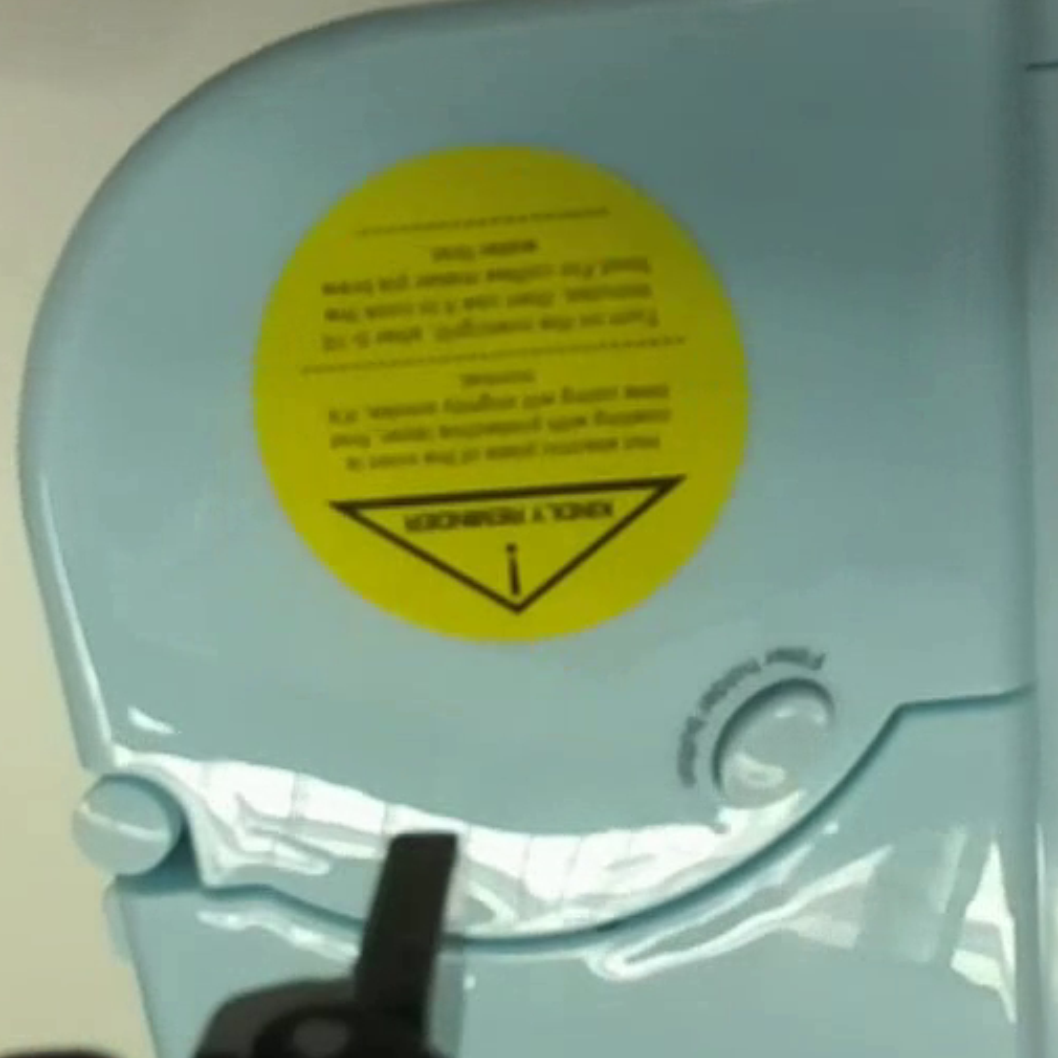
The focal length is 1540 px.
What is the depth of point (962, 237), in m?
0.19
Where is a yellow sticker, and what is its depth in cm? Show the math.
Location: (499, 390)
Endpoints: (499, 147), (499, 640)
Apparent size = 640 − 147 = 493 px
Physical size ≈ 6.3 cm
Depth = focal length × physical size ÷ apparent size = 1540 × 6.3 ÷ 493 = 19.7 cm
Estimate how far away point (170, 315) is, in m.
0.20
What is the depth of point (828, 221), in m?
0.19
